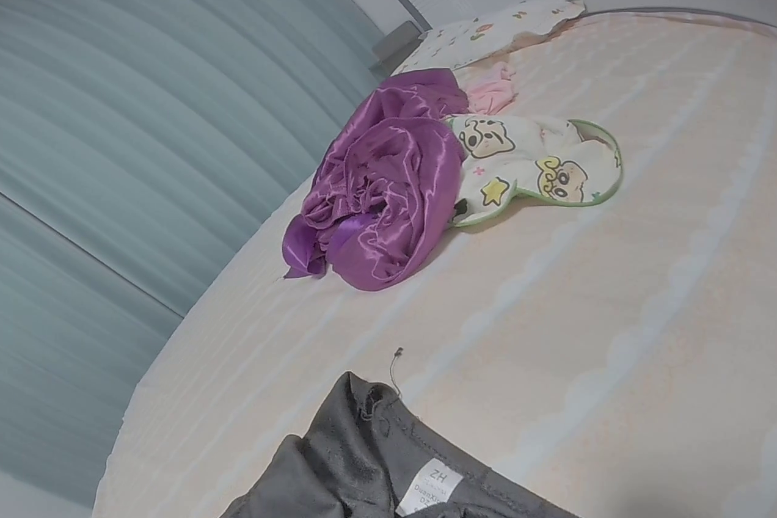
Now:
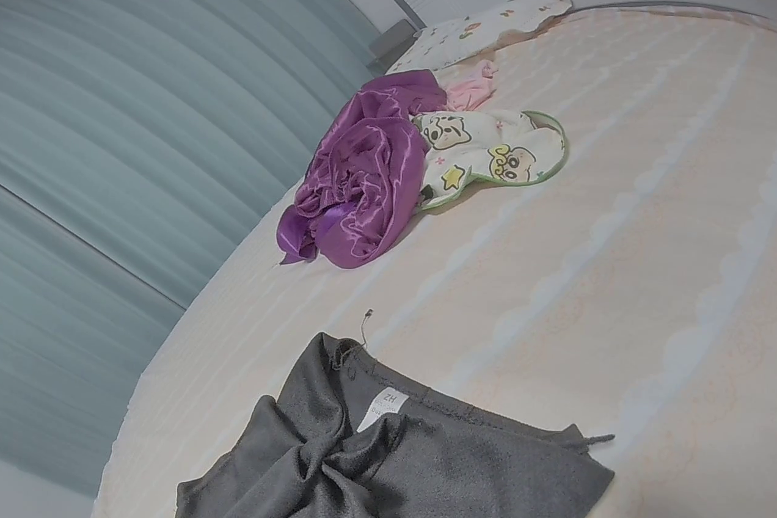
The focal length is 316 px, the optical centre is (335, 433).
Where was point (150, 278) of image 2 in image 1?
[147, 285]
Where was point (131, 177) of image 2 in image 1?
[127, 181]
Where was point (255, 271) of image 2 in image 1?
[257, 282]
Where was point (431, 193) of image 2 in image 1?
[466, 208]
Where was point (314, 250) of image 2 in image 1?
[324, 265]
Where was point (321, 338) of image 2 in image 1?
[348, 378]
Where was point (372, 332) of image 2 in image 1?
[406, 378]
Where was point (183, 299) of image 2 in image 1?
[180, 307]
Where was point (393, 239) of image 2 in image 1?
[421, 260]
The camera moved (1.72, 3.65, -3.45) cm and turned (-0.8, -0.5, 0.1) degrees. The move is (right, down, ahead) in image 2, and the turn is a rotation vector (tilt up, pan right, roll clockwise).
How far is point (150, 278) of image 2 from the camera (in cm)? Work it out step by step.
Same point in image 1: (147, 285)
Lens distortion: too large to triangulate
Estimated depth: about 135.8 cm
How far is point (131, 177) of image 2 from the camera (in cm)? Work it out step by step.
Same point in image 1: (127, 181)
Lens distortion: too large to triangulate
Estimated depth: about 103.6 cm
